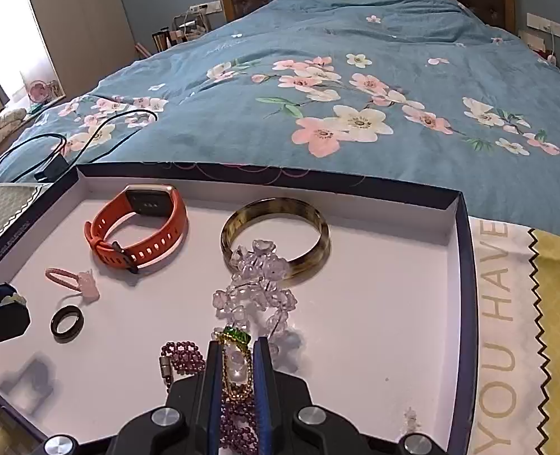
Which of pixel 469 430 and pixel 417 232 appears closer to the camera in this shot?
pixel 469 430

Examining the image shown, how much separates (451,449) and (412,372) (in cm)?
4.6

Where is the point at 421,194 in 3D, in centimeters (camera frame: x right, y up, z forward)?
(8.1, 2.0, 18.6)

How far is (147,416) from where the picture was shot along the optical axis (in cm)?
7.1

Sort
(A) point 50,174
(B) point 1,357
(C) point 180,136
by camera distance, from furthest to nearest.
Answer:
(A) point 50,174
(C) point 180,136
(B) point 1,357

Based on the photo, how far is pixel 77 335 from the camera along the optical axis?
163 mm

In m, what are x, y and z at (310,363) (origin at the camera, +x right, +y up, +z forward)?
(0.014, -0.059, 0.143)

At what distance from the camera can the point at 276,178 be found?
0.700 feet

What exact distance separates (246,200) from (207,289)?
0.070m

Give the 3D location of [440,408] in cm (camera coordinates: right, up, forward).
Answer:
(7.0, -7.2, 11.8)

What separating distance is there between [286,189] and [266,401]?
0.486ft

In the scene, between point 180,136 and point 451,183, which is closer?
point 451,183

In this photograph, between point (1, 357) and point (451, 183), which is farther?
point (451, 183)

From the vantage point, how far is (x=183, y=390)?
0.284 ft

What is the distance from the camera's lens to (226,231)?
0.668ft

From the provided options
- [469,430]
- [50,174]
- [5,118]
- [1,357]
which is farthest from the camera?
[5,118]

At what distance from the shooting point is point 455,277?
0.156 meters

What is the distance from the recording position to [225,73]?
69.3 centimetres

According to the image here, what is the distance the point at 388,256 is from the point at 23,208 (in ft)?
1.140

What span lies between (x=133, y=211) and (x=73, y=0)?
8.610 ft

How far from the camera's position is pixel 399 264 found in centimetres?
18.1

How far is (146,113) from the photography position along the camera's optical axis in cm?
76.2

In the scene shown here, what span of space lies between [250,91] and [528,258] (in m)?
0.473
